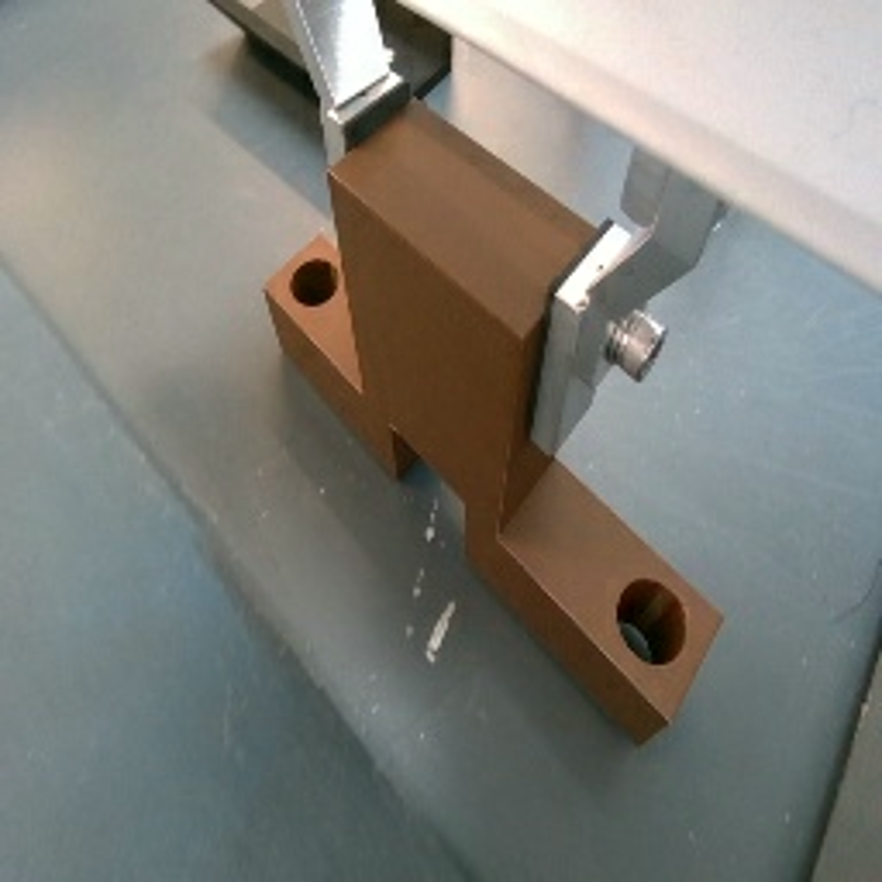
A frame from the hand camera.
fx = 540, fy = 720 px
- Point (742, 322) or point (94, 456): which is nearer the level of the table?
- Point (742, 322).
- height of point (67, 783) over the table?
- 57 mm.
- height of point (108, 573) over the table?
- 34 mm.
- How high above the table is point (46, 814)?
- 61 mm.
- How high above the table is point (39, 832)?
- 62 mm.
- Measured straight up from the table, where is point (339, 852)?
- 29 mm.
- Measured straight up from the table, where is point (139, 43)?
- 0 mm.
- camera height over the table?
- 187 mm.
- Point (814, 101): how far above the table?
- 151 mm.
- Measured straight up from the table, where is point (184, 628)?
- 28 mm.
